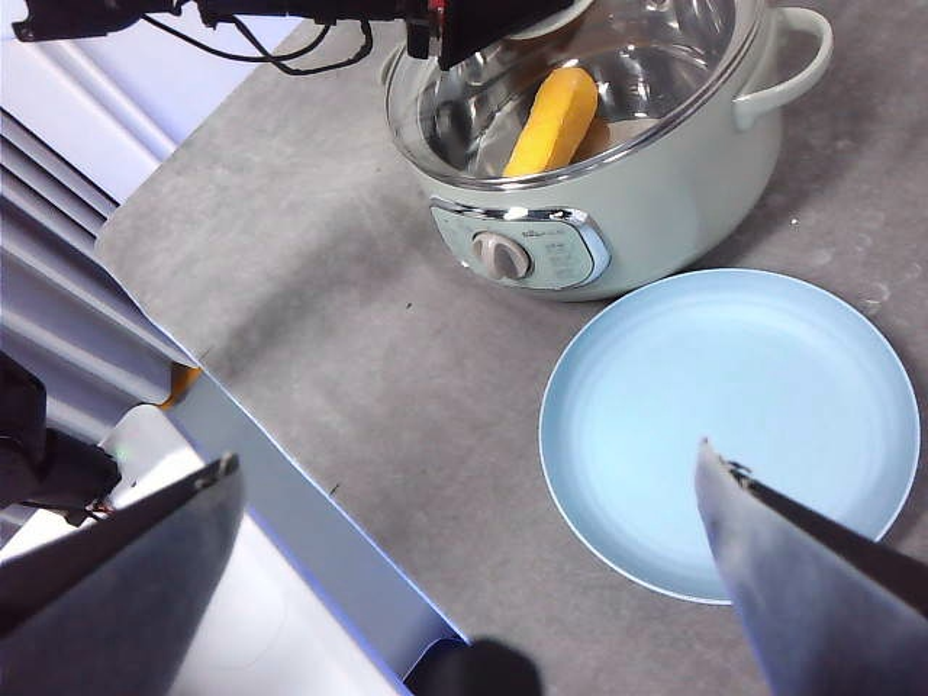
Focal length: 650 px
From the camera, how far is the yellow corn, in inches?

~18.2 in

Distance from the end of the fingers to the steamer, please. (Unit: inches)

~10.8 in

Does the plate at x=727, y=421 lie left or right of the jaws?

Right

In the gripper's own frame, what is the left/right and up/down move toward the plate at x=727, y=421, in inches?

5.8 in to the right, 4.3 in down

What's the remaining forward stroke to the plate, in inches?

~9.0 in

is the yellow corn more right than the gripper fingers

Yep

